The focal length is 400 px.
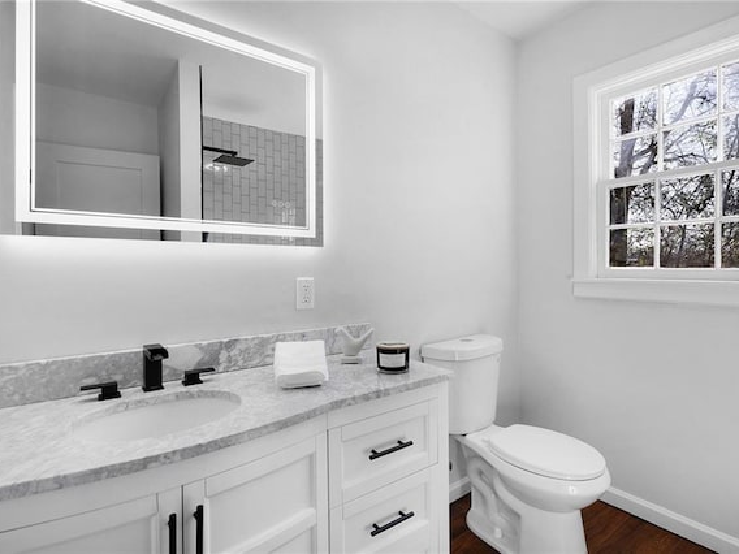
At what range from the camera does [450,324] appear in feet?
6.78

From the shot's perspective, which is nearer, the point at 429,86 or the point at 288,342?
the point at 288,342

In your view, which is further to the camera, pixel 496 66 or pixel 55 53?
pixel 496 66

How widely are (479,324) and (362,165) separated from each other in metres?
1.09

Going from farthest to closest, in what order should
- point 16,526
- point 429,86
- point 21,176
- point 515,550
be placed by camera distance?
1. point 429,86
2. point 515,550
3. point 21,176
4. point 16,526

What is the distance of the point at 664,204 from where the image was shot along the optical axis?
194 centimetres

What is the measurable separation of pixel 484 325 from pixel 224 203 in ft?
4.99

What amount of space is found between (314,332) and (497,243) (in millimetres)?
1287

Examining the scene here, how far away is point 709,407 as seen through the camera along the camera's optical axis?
173 centimetres

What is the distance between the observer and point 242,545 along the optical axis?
0.89 m

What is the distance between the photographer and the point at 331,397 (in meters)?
1.08

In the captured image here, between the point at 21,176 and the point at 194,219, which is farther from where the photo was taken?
the point at 194,219

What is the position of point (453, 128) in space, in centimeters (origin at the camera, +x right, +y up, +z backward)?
(43, 77, -208)

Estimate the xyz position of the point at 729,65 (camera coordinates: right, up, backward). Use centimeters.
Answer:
(155, 91, -175)

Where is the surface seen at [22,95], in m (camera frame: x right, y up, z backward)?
(-0.92, 0.48, -1.05)

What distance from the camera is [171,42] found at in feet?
4.21

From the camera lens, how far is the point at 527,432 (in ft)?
5.76

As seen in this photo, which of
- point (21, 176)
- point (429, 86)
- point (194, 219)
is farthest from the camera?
point (429, 86)

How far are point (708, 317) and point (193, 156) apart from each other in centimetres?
214

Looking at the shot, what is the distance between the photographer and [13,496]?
2.14ft

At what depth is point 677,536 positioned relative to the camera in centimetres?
180

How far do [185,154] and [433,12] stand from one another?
1.48 metres

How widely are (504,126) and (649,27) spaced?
0.76 metres
